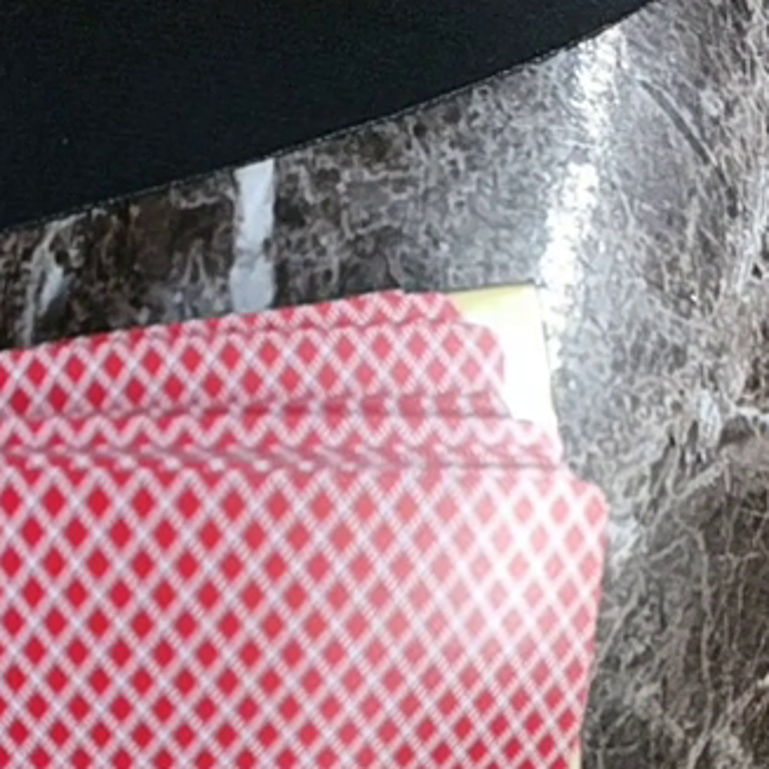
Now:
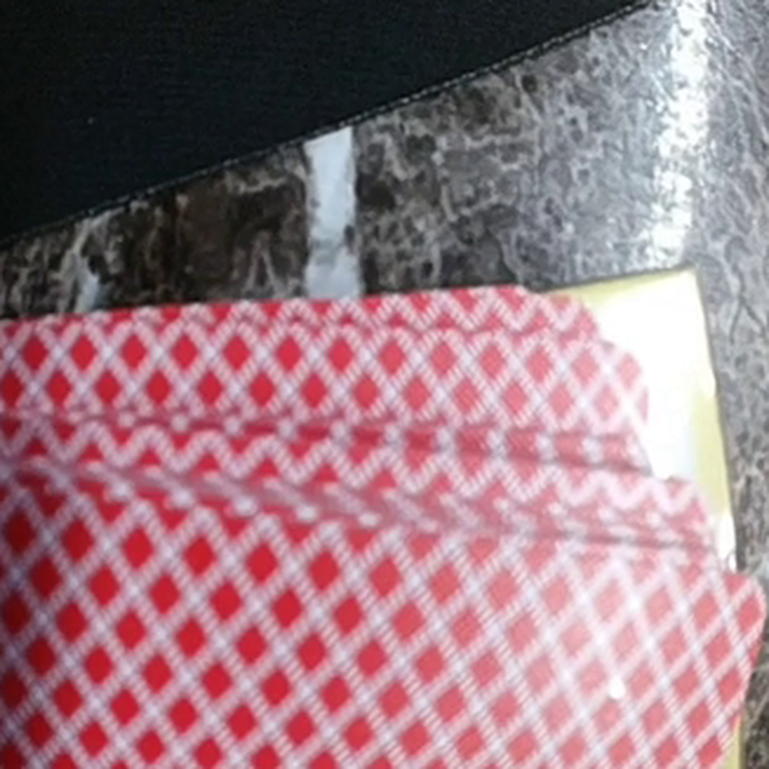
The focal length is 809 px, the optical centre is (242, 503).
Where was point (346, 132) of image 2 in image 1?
[269, 163]
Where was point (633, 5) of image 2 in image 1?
[511, 69]
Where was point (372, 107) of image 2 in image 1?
[292, 143]
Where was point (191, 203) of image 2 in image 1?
[141, 213]
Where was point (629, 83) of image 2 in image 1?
[501, 132]
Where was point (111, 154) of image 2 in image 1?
[80, 169]
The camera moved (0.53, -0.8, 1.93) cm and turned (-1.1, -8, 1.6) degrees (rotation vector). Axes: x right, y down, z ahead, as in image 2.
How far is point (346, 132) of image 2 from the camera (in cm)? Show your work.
In image 1: (269, 163)
Lens distortion: too large to triangulate
Depth: about 7.9 cm
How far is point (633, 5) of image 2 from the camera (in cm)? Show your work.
In image 1: (511, 69)
Lens distortion: too large to triangulate
Depth: about 7.3 cm
